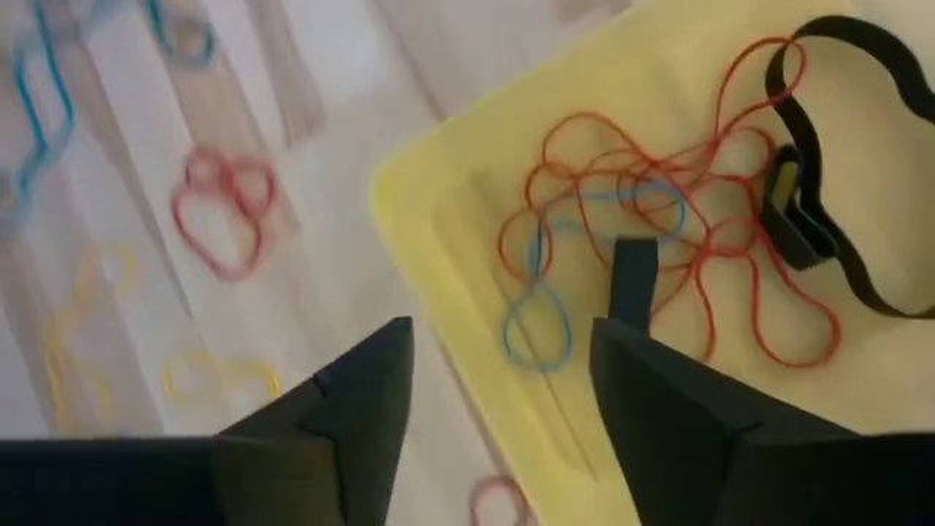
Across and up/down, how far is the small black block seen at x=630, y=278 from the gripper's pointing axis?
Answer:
You'd move 7 centimetres to the right and 3 centimetres down.
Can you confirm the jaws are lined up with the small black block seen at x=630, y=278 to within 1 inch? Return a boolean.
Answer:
false
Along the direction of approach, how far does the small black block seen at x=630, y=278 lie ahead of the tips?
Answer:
11 centimetres in the pointing direction.
